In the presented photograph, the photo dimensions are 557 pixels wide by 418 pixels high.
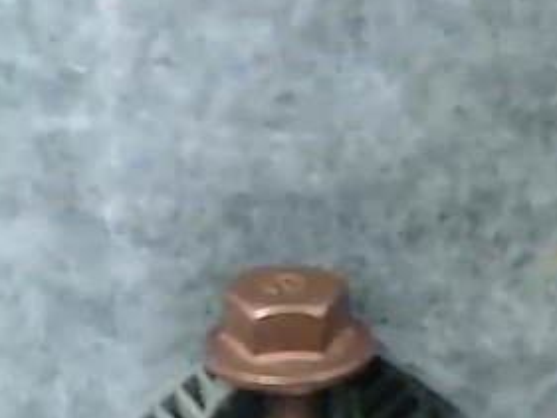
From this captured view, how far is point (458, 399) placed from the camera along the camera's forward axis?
12.1 centimetres

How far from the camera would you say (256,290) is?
107mm

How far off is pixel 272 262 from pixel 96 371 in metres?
0.03

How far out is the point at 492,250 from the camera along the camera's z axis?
118 millimetres

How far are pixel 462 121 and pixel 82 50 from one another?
48mm

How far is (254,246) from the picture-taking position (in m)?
0.12

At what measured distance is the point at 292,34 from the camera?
4.44 inches

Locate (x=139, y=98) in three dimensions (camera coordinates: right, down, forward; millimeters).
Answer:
(-17, -13, 113)

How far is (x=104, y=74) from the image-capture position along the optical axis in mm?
112

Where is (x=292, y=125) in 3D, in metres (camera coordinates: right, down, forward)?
(0.002, -0.011, 0.114)

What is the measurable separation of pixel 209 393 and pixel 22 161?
0.04m

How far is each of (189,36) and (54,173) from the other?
0.02 m

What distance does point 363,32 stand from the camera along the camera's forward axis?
11.3cm

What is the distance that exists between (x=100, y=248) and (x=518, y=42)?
0.195 feet

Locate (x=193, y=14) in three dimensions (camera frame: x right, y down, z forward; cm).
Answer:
(-1.0, -2.3, 11.2)

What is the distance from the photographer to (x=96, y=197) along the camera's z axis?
0.374ft

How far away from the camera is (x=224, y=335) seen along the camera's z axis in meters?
0.11

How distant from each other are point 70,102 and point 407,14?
4.3cm
